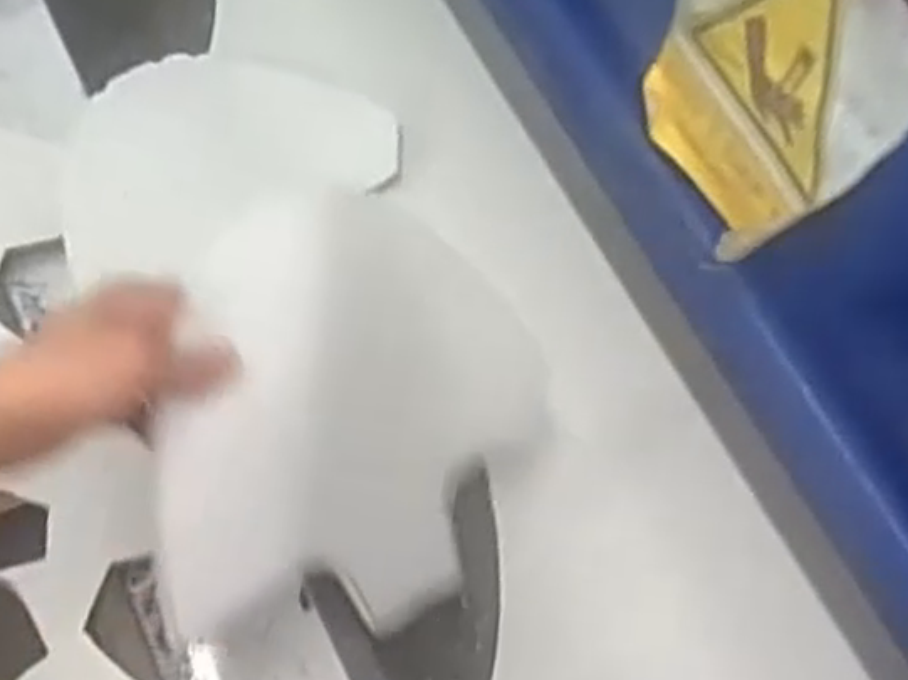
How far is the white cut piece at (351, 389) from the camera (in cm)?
58.9
